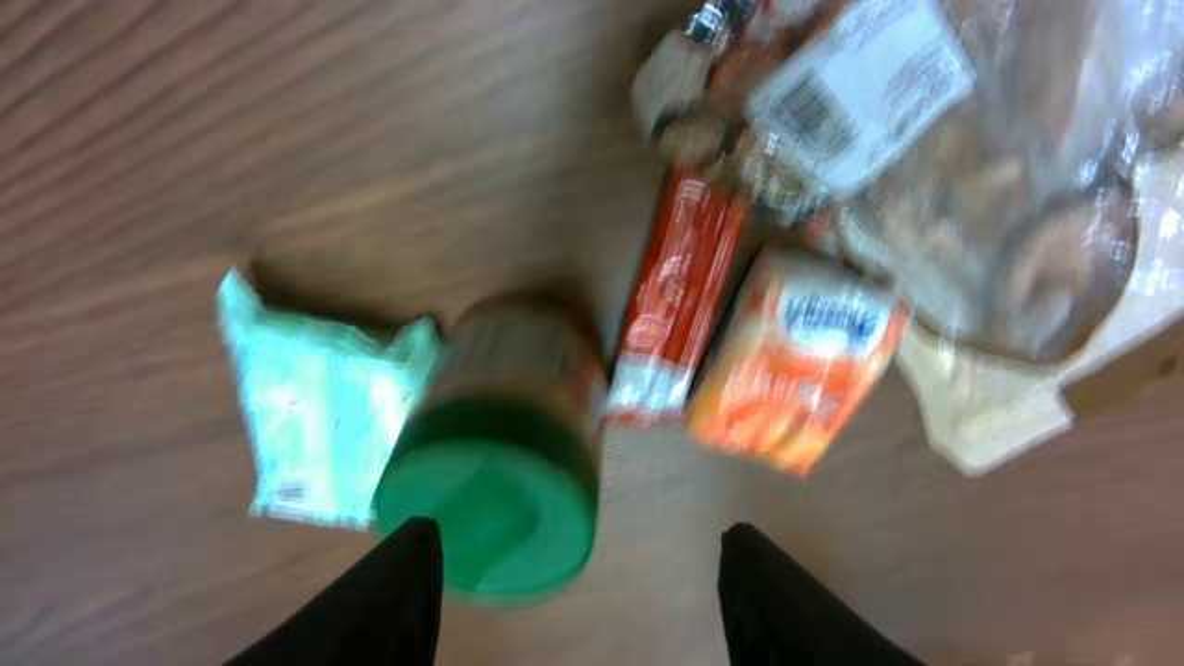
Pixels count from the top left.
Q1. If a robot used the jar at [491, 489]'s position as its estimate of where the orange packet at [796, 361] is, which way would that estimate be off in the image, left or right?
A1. left

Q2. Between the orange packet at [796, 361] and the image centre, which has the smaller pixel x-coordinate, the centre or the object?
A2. the centre

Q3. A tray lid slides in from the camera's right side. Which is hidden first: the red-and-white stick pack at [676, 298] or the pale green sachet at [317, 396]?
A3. the red-and-white stick pack

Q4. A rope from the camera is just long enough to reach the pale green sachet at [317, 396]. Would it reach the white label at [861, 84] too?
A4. yes

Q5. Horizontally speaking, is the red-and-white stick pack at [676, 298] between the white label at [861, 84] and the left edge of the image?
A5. yes

